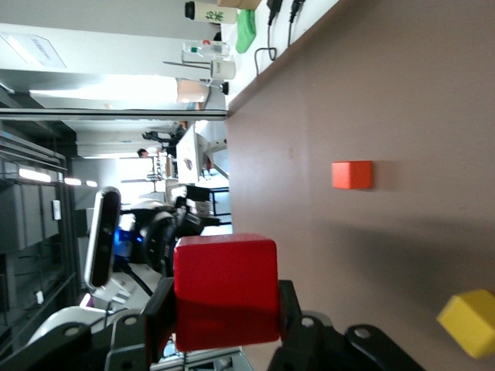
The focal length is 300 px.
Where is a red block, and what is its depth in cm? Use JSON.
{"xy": [226, 277], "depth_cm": 14.1}
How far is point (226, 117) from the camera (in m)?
1.515
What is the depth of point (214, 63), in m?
1.332
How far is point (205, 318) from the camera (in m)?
0.139
